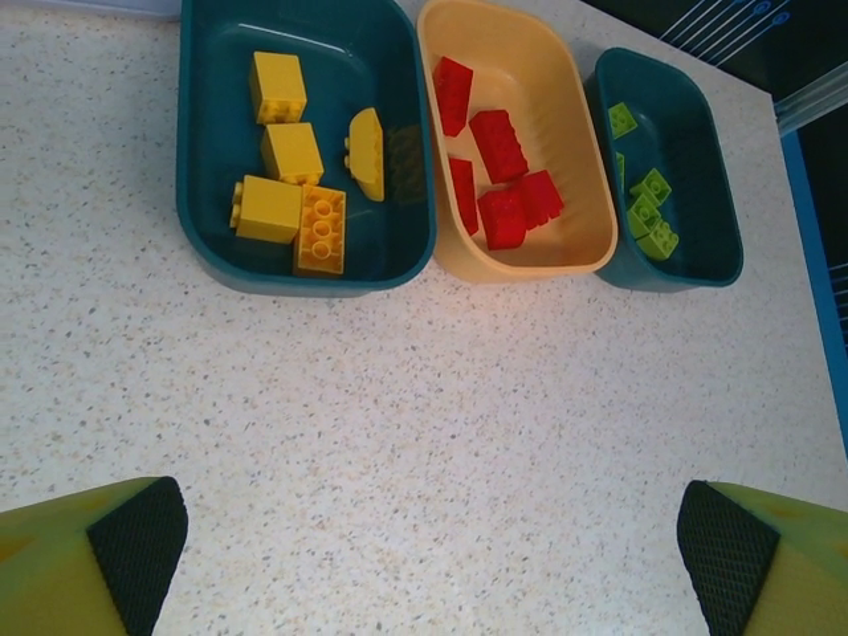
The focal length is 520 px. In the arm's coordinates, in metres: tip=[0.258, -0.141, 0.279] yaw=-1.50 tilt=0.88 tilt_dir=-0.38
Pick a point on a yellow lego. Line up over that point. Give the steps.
Yellow lego: at (278, 92)
Going straight down, the gripper lands at: (233, 482)
Offset right in the picture: about -0.002 m
Offset up in the picture: about 0.266 m
Picture right, in the arm's axes = (cos(yaw), sin(yaw)) = (cos(-1.50), sin(-1.50)) = (0.071, -0.997)
Picture up, in the arm's axes = (-sin(yaw), cos(yaw)) = (0.997, 0.071)
Move = offset right * picture right + offset up * picture up = -0.002 * (0.071, -0.997) + 0.266 * (0.997, 0.071) = (0.265, 0.021) m
Target = tip + move = (0.258, -0.141) + (0.265, 0.021) = (0.523, -0.120) m
Distance to move = sqrt(0.265^2 + 0.021^2) = 0.266 m
Lined up before the move (within 0.02 m)? 0.266 >= 0.02, so no
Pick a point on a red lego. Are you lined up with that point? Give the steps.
Red lego: at (505, 162)
Going straight down, the gripper lands at: (233, 482)
Offset right in the picture: about 0.199 m
Offset up in the picture: about 0.274 m
Picture right, in the arm's axes = (cos(yaw), sin(yaw)) = (cos(-1.50), sin(-1.50)) = (0.071, -0.997)
Picture up, in the arm's axes = (-sin(yaw), cos(yaw)) = (0.997, 0.071)
Move = offset right * picture right + offset up * picture up = 0.199 * (0.071, -0.997) + 0.274 * (0.997, 0.071) = (0.287, -0.179) m
Target = tip + move = (0.258, -0.141) + (0.287, -0.179) = (0.545, -0.320) m
Distance to move = sqrt(0.287^2 + (-0.179)^2) = 0.338 m
Lined up (within 0.02 m)? 0.338 >= 0.02, so no
